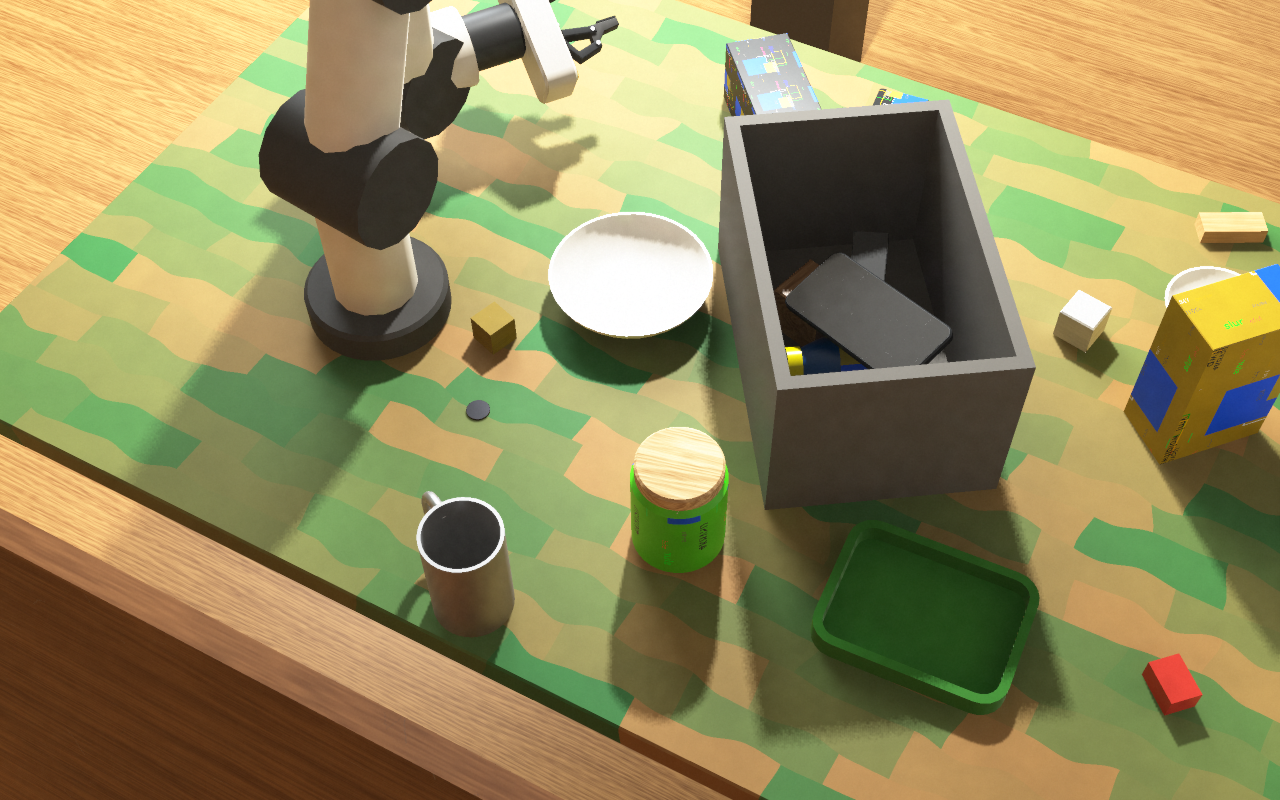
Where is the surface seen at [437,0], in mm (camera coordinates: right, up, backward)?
(-225, 443, -1694)

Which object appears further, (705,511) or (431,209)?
(431,209)

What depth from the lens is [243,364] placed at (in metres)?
1.392

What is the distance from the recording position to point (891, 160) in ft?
4.535

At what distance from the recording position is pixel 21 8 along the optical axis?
2938 mm

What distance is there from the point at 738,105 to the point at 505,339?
0.359m

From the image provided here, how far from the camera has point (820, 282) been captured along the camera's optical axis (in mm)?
1351

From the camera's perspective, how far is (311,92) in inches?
47.85

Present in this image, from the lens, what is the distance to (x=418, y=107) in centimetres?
142.8

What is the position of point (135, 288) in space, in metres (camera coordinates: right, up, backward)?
(-0.479, 0.106, -1.448)

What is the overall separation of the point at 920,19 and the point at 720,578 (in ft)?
6.278

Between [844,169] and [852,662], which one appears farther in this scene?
[844,169]

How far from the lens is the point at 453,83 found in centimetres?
145.8

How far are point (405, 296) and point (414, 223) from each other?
98 millimetres

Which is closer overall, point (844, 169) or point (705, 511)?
point (705, 511)

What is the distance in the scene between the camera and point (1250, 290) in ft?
4.018

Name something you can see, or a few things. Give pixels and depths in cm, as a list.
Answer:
- phone (867, 316): 131.5 cm
- coin (478, 410): 135.7 cm

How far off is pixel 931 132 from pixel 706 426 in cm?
33.0
